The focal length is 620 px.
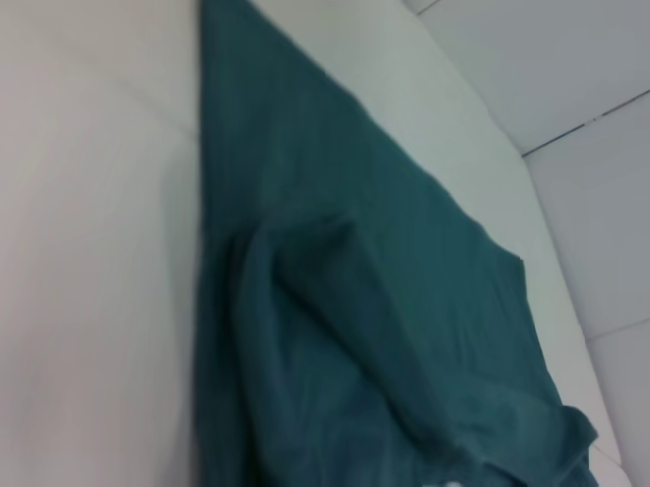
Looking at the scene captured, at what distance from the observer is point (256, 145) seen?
380mm

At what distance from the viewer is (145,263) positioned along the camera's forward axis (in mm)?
268

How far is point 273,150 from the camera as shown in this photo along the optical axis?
39.4 centimetres

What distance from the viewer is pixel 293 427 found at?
0.973 feet

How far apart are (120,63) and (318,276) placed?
0.16 meters

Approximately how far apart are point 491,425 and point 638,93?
2.517ft

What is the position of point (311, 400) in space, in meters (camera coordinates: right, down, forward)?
(-0.004, 0.078, 0.319)

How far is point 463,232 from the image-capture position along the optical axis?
649 mm

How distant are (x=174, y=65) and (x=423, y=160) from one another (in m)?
0.36

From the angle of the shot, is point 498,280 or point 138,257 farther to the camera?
point 498,280

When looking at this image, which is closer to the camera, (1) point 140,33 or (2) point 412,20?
(1) point 140,33

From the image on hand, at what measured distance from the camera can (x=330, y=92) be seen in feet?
1.67

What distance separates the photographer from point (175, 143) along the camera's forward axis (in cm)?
32.2

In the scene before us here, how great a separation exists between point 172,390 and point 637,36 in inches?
37.68

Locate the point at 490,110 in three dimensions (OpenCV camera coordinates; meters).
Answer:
(0.288, -0.232, 1.045)

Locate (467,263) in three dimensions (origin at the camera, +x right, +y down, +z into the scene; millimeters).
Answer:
(150, 15, 622)

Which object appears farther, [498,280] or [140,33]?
[498,280]

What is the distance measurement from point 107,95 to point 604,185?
91.4 cm

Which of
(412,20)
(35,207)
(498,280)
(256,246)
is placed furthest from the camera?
(412,20)

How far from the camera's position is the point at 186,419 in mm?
250

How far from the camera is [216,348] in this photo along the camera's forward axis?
0.28 metres

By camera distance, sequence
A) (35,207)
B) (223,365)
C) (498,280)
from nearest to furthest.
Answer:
(35,207), (223,365), (498,280)

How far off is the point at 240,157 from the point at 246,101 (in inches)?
2.04
